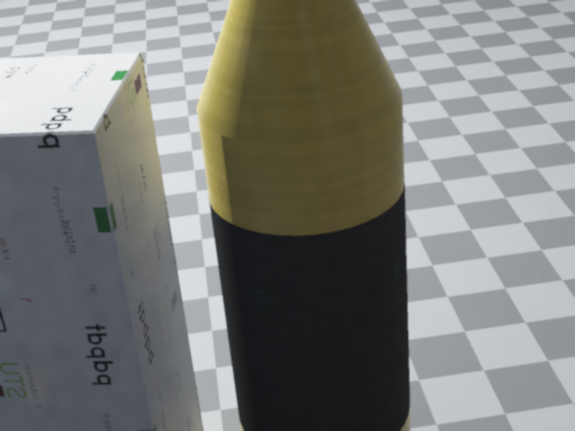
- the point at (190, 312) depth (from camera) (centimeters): 57.3
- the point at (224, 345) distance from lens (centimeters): 54.3
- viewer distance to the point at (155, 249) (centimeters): 36.9
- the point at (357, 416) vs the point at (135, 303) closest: point at (135, 303)
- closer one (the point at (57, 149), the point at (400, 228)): point at (57, 149)
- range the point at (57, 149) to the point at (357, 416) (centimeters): 16.7
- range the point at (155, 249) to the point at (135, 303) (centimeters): 3.5
